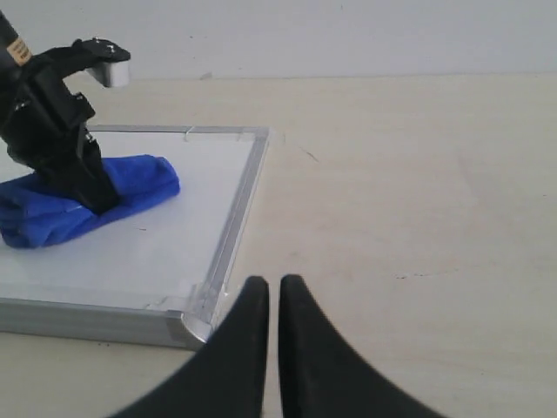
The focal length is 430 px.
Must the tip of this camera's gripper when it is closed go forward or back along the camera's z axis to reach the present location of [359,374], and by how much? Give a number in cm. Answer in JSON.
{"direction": "back", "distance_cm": 4.8}

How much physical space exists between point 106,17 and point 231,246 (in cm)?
47.7

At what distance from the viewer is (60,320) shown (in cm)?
30.7

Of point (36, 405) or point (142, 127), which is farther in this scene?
point (142, 127)

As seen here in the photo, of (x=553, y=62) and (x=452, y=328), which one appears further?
(x=553, y=62)

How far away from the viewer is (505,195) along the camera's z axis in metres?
0.40

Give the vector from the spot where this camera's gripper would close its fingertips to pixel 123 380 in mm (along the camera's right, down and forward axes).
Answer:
(-100, 91, 162)

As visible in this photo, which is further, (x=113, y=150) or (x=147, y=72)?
(x=147, y=72)

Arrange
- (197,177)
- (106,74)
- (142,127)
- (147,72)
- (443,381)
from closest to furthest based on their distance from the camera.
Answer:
1. (443,381)
2. (106,74)
3. (197,177)
4. (142,127)
5. (147,72)

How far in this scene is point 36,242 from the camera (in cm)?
36.6

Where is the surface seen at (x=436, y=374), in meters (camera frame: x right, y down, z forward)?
(0.100, 0.114, 0.271)

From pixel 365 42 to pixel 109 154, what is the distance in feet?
1.26

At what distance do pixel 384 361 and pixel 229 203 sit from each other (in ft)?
0.66

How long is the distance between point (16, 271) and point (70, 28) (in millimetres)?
461

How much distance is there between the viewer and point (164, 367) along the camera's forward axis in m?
0.29

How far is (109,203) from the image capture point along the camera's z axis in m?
0.39

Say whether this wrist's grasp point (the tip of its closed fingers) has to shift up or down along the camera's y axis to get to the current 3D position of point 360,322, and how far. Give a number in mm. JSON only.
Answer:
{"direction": "down", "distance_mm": 60}

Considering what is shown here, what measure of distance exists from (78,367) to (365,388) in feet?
0.93

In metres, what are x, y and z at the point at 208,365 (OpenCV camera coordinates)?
(-0.012, 0.030, 0.074)

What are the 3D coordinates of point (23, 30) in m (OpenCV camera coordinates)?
(-0.404, -0.256, 0.690)

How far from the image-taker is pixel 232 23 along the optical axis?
63.2cm

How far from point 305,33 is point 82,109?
0.38m

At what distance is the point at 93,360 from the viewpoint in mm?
296

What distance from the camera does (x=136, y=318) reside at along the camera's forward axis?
292mm

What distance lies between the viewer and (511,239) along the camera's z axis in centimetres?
35.9

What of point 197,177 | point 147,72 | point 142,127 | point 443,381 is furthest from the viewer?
point 147,72

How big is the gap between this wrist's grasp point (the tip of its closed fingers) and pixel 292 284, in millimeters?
15
